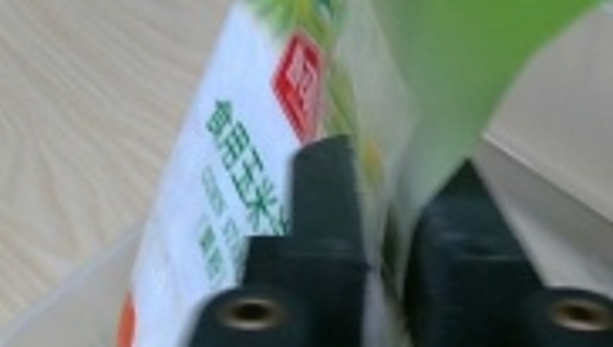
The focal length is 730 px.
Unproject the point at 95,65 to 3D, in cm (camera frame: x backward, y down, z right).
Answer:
(-40.4, -6.0, -11.6)

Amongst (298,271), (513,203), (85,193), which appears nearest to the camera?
(298,271)

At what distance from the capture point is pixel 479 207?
89 millimetres

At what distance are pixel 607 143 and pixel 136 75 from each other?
24.0cm

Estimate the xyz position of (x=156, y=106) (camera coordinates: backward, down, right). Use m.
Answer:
(-0.375, -0.035, -0.077)

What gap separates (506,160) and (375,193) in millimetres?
222

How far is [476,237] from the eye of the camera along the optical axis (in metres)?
0.083

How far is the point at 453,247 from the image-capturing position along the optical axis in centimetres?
8.1

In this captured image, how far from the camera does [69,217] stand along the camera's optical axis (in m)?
0.343

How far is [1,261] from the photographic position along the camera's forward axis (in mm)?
336

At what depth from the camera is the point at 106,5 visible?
1.429 feet

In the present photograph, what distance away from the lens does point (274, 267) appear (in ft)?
0.267

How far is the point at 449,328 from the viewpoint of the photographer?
0.260 feet

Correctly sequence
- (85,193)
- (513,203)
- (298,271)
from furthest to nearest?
1. (85,193)
2. (513,203)
3. (298,271)

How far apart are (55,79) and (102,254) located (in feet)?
0.587

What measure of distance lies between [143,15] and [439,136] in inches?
14.02

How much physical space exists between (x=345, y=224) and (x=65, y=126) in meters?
0.322

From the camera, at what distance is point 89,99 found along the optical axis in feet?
1.274

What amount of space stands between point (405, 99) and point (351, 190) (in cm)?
1.7

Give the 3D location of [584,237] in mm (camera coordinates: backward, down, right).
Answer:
(-285, 25, 108)

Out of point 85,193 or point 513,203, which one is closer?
point 513,203
